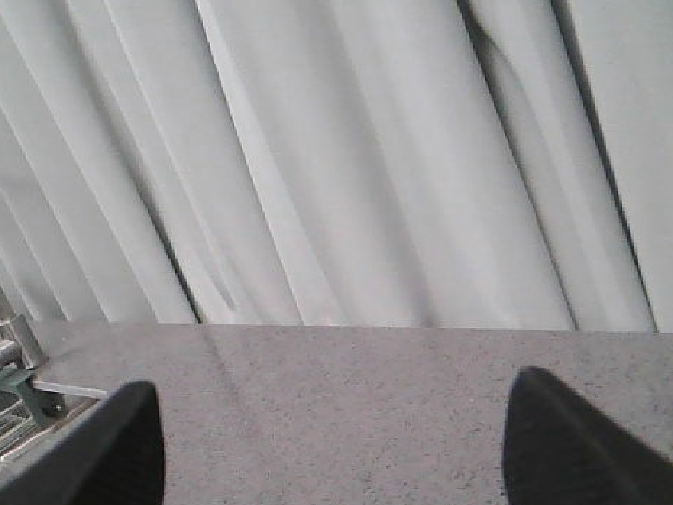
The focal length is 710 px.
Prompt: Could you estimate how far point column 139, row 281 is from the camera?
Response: ~110.9 cm

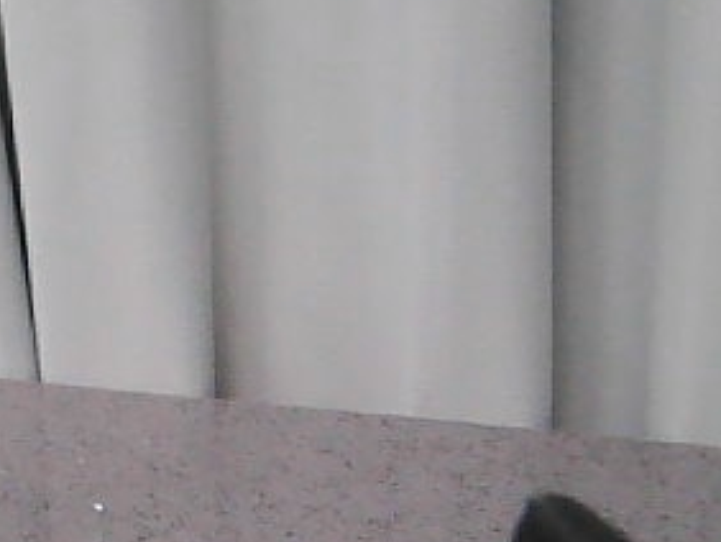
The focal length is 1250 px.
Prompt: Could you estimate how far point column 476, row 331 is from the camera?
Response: ~60.7 cm

